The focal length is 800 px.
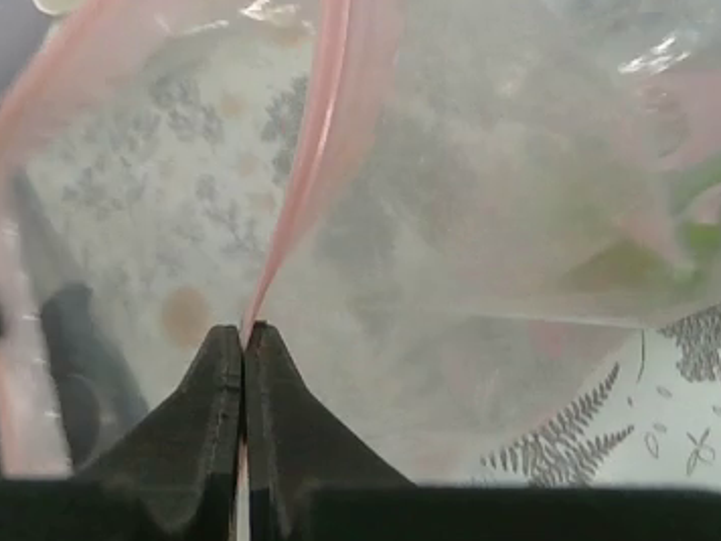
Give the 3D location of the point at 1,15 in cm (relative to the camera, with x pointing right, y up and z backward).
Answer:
(-28.8, 20.5, -60.0)

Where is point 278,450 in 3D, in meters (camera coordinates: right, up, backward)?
(-0.009, -0.019, -0.086)

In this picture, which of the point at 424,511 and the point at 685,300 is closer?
the point at 424,511

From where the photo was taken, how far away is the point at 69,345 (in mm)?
553

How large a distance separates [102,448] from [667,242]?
347 mm

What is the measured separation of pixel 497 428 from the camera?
1.317 feet

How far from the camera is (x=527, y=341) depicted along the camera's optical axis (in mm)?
398

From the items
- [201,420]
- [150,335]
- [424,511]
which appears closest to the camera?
[424,511]

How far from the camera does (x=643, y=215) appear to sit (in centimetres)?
37.8

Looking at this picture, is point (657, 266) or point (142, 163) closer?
point (657, 266)

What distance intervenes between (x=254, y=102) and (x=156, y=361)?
181 millimetres

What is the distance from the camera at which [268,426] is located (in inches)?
3.67

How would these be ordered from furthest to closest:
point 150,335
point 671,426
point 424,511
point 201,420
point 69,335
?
1. point 69,335
2. point 150,335
3. point 671,426
4. point 201,420
5. point 424,511

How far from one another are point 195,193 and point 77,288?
12.1 cm

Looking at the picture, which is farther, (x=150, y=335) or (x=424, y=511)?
(x=150, y=335)

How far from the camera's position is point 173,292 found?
0.516 meters

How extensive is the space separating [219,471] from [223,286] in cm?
42.3

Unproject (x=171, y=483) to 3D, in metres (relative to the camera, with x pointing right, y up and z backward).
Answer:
(-0.018, -0.021, -0.076)

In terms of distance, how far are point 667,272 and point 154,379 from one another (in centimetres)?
30.9

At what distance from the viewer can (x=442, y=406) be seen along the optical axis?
0.408 m

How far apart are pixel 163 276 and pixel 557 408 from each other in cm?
26.6

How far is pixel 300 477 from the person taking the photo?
0.079 metres

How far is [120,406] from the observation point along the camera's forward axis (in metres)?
0.515
